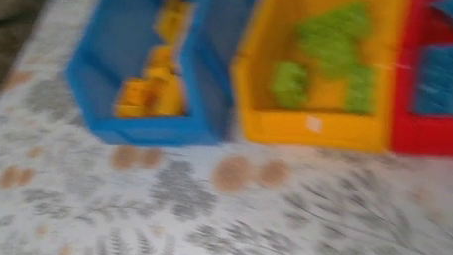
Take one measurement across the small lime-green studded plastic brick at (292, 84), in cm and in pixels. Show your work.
Physical span ≈ 3.4 cm
Opposite edges: (271, 83), (307, 85)
Apparent span = √((307 - 271)² + (85 - 83)²) = 36 px
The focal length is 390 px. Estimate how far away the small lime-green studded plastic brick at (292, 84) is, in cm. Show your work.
Depth = focal length · physical span / apparent span = 390 · 3.4 / 36 = 36.8 cm
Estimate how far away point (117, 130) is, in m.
0.405
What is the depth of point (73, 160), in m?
0.505
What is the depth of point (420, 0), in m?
0.267
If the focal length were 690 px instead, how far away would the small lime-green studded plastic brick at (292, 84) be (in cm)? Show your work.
Depth = focal length · physical span / apparent span = 690 · 3.4 / 36 = 65.2 cm
